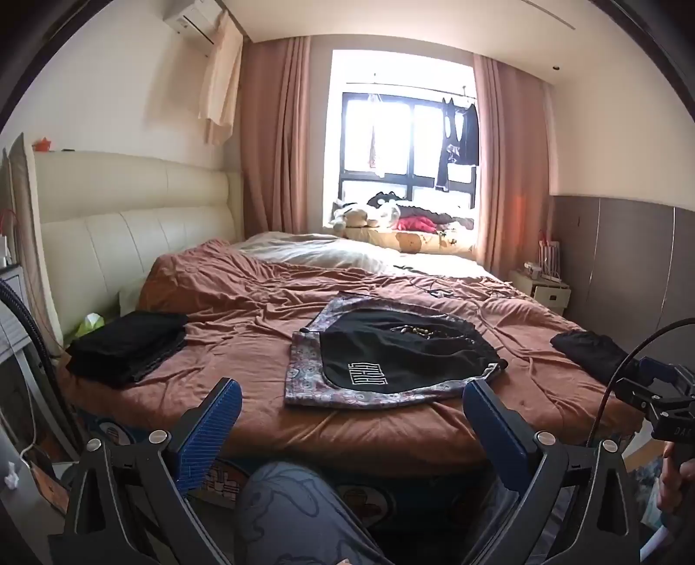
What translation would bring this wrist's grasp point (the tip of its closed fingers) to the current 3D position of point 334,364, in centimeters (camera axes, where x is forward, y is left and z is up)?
(44.3, 3.0, -10.4)

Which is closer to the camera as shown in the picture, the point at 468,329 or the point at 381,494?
the point at 381,494

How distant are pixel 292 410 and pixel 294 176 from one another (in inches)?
68.98

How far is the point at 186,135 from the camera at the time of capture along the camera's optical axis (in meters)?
1.184

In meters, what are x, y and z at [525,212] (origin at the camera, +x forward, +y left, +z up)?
(1.722, -1.429, 0.718)

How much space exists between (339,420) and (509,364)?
1.515ft

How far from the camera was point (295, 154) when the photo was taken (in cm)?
170.1

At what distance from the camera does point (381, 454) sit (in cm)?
36.6

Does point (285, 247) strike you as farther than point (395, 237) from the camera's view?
No

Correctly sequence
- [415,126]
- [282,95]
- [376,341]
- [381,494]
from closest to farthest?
1. [381,494]
2. [376,341]
3. [282,95]
4. [415,126]

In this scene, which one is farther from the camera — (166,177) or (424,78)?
(424,78)

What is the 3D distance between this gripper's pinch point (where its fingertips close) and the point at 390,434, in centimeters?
31.5

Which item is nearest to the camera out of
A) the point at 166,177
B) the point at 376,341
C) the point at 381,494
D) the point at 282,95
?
the point at 381,494

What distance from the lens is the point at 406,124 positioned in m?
2.347

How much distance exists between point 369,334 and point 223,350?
379mm

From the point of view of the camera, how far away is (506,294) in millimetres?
1091

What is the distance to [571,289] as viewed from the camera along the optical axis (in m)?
1.561

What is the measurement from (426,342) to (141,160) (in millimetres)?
1418

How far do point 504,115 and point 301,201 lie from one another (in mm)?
1789

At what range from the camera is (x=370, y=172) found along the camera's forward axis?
103.05 inches

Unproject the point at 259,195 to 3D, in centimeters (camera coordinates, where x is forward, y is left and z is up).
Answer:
(181.8, 67.5, 79.7)

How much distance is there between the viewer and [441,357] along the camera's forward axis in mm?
568

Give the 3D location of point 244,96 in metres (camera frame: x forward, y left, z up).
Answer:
(1.521, 0.821, 1.610)

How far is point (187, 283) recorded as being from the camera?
800 millimetres

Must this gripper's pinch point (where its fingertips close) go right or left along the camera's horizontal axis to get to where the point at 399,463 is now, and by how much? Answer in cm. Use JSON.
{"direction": "right", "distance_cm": 8.3}

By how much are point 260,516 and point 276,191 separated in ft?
6.348

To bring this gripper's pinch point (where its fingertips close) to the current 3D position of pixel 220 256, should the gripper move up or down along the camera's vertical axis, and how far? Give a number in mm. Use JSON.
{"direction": "up", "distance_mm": 240}
